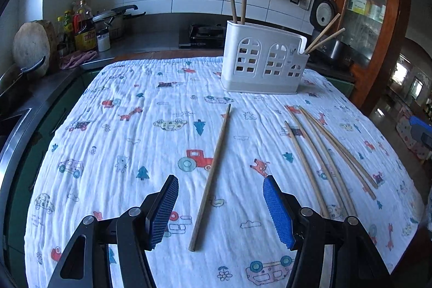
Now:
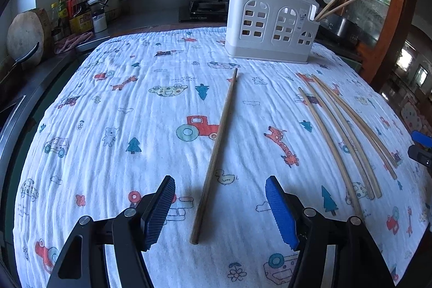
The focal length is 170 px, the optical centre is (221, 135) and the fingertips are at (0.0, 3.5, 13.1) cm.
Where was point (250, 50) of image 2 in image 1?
[243, 85]
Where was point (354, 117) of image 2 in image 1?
[336, 145]
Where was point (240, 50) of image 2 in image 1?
[234, 84]
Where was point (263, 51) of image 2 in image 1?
[255, 84]
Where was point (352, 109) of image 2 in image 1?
[334, 137]
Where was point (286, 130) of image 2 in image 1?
[269, 162]
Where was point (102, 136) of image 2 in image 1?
[115, 163]
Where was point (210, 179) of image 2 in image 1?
[205, 202]
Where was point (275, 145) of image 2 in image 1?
[259, 175]
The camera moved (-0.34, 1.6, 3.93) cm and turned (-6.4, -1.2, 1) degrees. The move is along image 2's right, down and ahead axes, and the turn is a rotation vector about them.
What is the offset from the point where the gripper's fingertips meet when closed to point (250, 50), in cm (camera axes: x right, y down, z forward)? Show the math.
In image 1: (243, 85)
Lens distortion: too large to triangulate
Depth ≈ 28.7 cm
Right of the camera ≈ 5.5 cm
Down from the camera ≈ -15.9 cm
Offset = (right, down, depth) - fingertips = (5.5, -15.9, 28.7) - (0.0, 3.5, 13.1) = (5.5, -19.4, 15.6) cm
Between the fingers? no
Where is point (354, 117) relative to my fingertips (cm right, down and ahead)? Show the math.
In image 1: (336, 145)
Lens distortion: too large to triangulate
Depth ≈ 21.2 cm
Right of the camera ≈ 21.9 cm
Down from the camera ≈ -3.0 cm
Offset = (right, down, depth) - fingertips = (21.9, -3.0, 21.2) - (0.0, 3.5, 13.1) = (21.9, -6.5, 8.1) cm
Between the fingers? no
